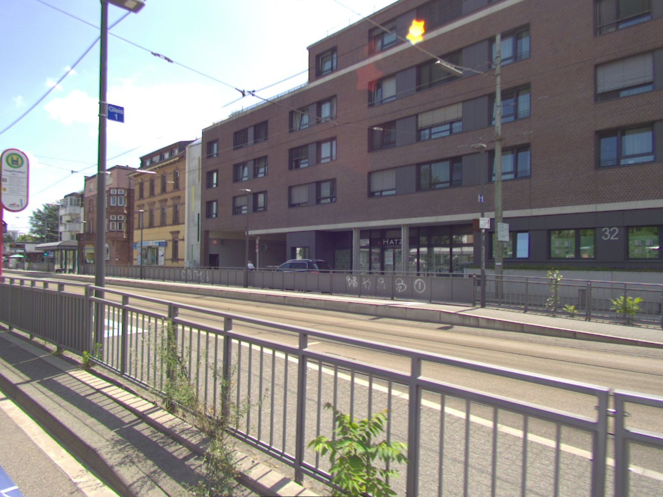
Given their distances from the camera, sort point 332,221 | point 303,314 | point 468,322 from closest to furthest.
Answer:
point 468,322
point 303,314
point 332,221

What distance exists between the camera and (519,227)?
2106cm

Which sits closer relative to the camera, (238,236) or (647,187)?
(647,187)

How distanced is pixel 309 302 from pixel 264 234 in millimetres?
20931

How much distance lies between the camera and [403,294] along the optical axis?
14151 mm

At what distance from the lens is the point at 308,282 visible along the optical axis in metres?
17.2

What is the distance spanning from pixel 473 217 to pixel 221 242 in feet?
87.8

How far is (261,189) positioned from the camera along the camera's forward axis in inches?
1356

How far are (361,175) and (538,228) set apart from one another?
11271 mm

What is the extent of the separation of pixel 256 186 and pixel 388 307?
25.3 m

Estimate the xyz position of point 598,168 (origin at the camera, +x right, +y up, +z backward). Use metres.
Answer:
(11.65, 3.40, -18.95)

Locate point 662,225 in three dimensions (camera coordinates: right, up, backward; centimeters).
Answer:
(1340, 89, -1776)

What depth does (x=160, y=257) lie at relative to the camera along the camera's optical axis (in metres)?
46.6

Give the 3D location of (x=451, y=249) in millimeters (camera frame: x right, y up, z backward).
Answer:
(7156, -90, -25488)

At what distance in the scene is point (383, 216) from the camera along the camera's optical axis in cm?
2628

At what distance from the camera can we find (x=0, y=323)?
25.8 ft

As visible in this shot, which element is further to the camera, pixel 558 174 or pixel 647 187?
pixel 558 174

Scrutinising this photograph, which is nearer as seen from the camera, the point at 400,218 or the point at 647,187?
the point at 647,187

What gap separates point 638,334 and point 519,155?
14.8 metres

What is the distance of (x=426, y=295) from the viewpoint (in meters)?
13.7

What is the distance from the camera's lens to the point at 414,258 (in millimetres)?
27263

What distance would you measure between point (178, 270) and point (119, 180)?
21857 millimetres

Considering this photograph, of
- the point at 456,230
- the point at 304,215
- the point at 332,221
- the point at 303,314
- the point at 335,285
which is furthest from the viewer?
the point at 304,215
